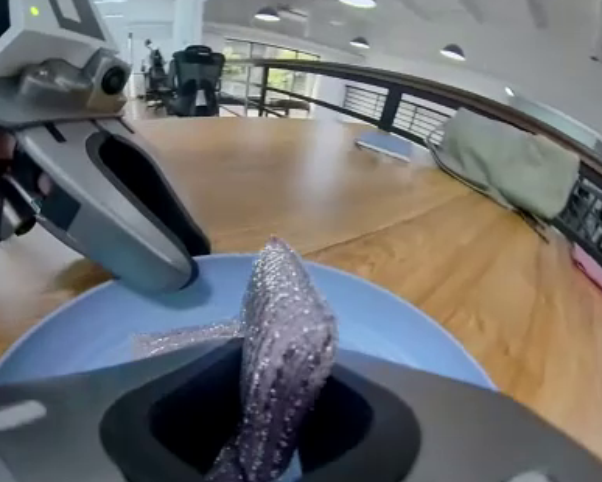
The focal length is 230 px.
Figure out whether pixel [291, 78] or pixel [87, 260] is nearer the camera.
Pixel [87, 260]
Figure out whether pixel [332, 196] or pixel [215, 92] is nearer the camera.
Pixel [332, 196]
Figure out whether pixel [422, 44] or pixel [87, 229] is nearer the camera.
Pixel [87, 229]
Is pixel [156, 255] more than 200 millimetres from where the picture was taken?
No
